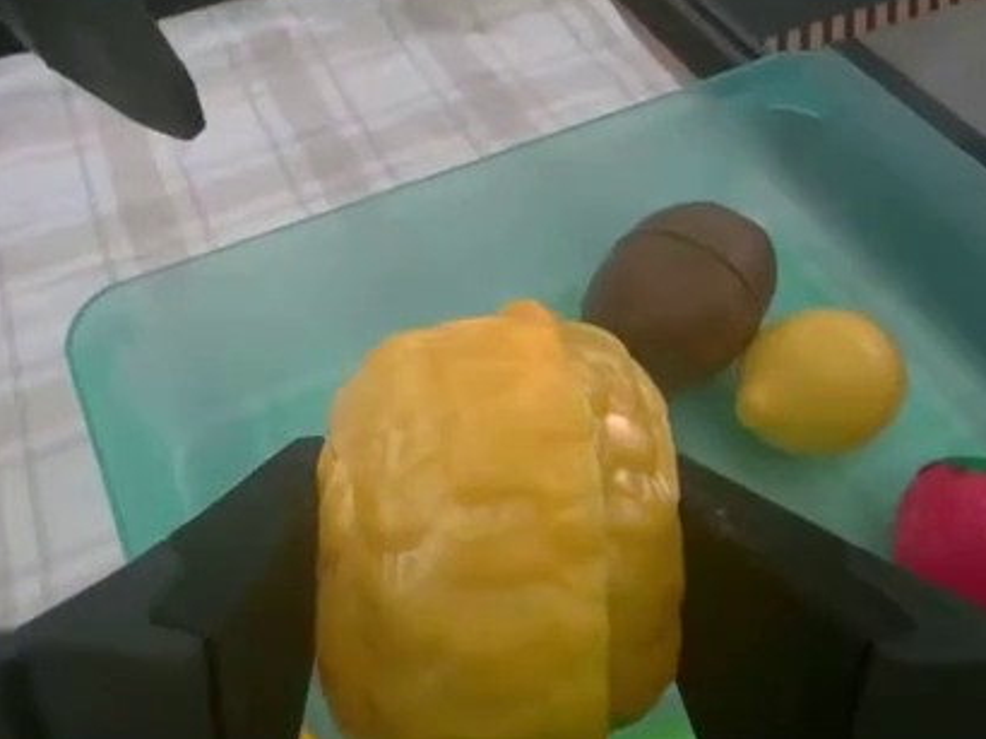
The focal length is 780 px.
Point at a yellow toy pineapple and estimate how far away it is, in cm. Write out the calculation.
Pixel: (501, 571)
Endpoints: (321, 547), (679, 547)
Size in pixels = 679 − 321 = 358 px
Actual size ≈ 3.9 cm
Depth = focal length × actual size / size in pixels = 780 × 3.9 / 358 = 8.5 cm
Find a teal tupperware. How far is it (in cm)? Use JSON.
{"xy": [217, 345], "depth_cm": 23.1}
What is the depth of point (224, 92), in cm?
35.6
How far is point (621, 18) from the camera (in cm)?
37.6
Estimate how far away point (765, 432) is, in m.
0.23
